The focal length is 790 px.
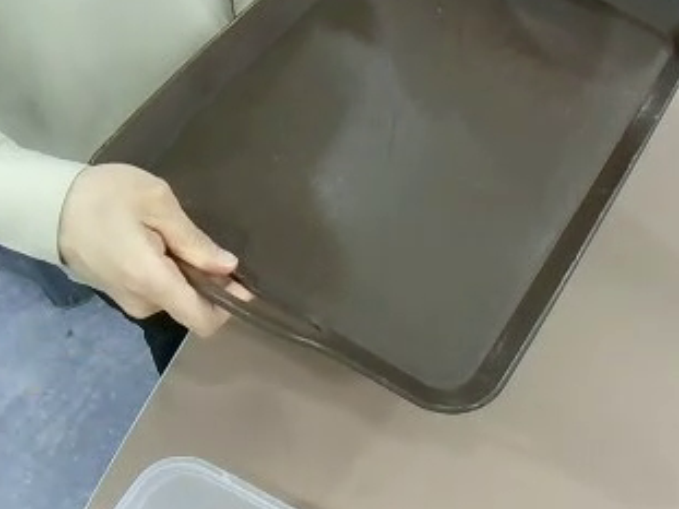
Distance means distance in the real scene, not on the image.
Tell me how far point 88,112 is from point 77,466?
1098 mm

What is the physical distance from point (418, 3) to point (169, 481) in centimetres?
40.7

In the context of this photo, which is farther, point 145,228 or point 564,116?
point 564,116

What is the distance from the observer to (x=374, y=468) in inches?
22.73

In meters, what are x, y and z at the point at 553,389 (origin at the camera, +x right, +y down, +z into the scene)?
(0.167, 0.105, 0.596)

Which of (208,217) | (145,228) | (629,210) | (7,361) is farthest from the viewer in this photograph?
(7,361)

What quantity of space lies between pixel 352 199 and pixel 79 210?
0.586ft

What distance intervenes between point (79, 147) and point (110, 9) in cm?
11.8

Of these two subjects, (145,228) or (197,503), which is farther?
(197,503)

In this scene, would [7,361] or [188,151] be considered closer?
[188,151]

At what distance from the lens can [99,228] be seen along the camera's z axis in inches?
17.29

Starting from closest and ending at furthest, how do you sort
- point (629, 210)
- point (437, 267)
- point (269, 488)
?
1. point (437, 267)
2. point (269, 488)
3. point (629, 210)

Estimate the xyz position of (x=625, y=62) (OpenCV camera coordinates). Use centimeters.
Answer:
(21.5, -15.0, 56.5)

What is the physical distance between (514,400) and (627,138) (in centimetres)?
21.9

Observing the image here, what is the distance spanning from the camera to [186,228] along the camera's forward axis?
45.1 centimetres

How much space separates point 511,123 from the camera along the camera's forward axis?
54.2 cm

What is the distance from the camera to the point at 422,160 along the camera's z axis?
53.3 centimetres

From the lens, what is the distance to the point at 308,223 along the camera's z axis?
1.698 feet

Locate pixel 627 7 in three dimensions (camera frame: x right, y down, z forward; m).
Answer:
(0.224, -0.201, 0.579)

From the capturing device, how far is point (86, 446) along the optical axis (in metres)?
1.503

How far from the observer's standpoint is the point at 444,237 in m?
0.501

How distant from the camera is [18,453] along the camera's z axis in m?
1.506

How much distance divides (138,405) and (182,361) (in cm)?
97.2
